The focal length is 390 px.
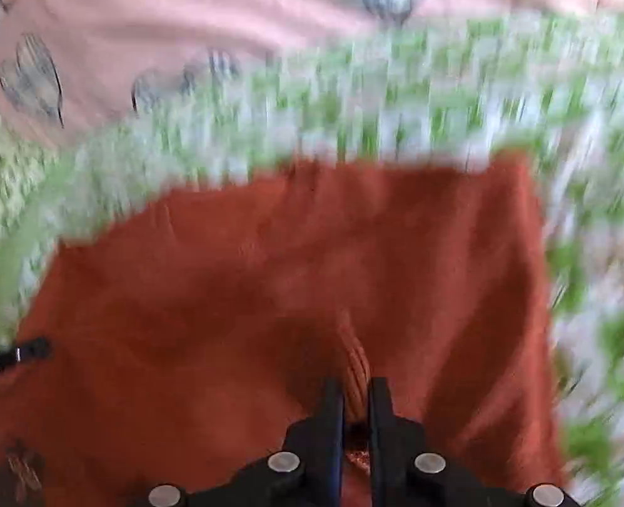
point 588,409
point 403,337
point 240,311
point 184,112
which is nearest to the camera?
point 588,409

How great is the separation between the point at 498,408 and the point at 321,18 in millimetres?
433

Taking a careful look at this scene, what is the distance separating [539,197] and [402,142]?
11.2 centimetres

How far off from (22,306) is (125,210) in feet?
0.699

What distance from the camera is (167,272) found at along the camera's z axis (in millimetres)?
295

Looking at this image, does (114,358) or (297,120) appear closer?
(114,358)

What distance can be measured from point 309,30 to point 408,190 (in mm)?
288

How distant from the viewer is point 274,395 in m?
0.183

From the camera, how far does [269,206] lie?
11.73 inches

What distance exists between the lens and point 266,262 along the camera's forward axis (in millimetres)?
266

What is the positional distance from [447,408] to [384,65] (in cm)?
32.7

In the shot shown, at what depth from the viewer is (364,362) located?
0.542 feet

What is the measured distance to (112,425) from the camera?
0.210 metres

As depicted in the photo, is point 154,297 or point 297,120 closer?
point 154,297

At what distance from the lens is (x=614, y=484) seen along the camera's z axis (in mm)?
90

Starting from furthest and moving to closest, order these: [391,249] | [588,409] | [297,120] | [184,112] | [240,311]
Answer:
[184,112] → [297,120] → [240,311] → [391,249] → [588,409]

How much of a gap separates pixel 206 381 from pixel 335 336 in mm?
82

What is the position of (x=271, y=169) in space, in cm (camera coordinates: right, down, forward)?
(-3.5, -7.3, 32.4)

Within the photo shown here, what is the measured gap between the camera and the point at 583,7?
273mm

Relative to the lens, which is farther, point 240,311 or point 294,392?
point 240,311

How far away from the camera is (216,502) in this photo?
0.064 meters

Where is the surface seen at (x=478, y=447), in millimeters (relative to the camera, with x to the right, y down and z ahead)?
(59, 70, 116)

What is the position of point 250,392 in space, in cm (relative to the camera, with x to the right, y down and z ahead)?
(-3.3, 7.2, 19.0)
